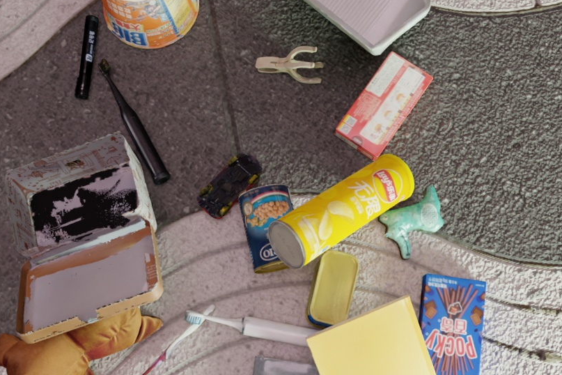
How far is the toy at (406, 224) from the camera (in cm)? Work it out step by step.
Edge pixels: (385, 235), (440, 203)
Real span parallel to the image plane: about 9.1 cm
Apparent span = sqrt((440 - 385)^2 + (235 - 203)^2) = 64 px
Focal length: about 640 px
Depth = focal length * real span / apparent span = 640 * 9.1 / 64 = 91.0 cm
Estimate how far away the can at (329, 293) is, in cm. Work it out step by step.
Edge pixels: (340, 251), (323, 327)
Real span parallel to the image plane: about 10.5 cm
Apparent span = sqrt((340 - 323)^2 + (327 - 251)^2) = 78 px
Depth = focal length * real span / apparent span = 640 * 10.5 / 78 = 86.2 cm
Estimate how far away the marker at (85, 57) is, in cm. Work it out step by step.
Edge pixels: (93, 15), (81, 99)
Real span parallel to the image plane: about 13.0 cm
Apparent span = sqrt((93 - 81)^2 + (99 - 15)^2) = 85 px
Depth = focal length * real span / apparent span = 640 * 13.0 / 85 = 97.9 cm
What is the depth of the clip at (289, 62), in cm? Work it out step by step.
Edge pixels: (257, 58), (322, 68)
Real span parallel to the image plane: about 9.7 cm
Apparent span = sqrt((322 - 257)^2 + (68 - 58)^2) = 66 px
Depth = focal length * real span / apparent span = 640 * 9.7 / 66 = 94.1 cm
